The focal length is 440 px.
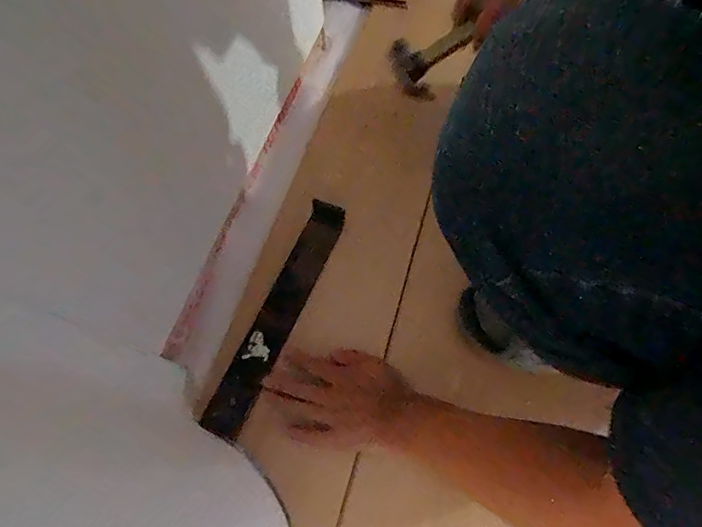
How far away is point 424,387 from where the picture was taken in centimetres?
52.9

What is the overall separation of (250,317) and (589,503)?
1.380ft

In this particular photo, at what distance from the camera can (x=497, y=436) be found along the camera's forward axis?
37.5cm

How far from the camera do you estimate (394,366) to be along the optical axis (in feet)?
1.778

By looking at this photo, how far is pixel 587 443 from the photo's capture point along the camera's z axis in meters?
0.328

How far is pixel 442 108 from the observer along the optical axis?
26.73 inches

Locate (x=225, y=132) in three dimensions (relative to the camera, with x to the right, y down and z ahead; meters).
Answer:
(-0.154, -0.161, 0.549)

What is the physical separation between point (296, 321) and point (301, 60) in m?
0.413

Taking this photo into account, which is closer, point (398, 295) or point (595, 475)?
point (595, 475)

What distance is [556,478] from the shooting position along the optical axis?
1.073ft

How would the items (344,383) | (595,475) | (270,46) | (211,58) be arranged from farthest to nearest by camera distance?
1. (270,46)
2. (344,383)
3. (211,58)
4. (595,475)

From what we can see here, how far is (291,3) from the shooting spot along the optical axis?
0.627 meters

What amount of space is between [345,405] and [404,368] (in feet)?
0.276

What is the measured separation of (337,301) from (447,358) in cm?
16.1

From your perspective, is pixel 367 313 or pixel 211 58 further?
pixel 367 313

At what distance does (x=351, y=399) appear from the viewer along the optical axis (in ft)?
1.733

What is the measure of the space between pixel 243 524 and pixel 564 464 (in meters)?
0.348

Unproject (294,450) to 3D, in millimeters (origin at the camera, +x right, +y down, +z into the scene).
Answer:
(-66, 220, 522)

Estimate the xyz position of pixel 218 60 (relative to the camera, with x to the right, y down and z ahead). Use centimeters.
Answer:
(-14.7, -22.5, 49.8)

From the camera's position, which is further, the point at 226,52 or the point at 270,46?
the point at 270,46

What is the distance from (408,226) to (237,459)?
0.370m

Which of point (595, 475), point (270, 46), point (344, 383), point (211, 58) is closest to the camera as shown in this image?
point (595, 475)

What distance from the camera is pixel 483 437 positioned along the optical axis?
1.253 feet
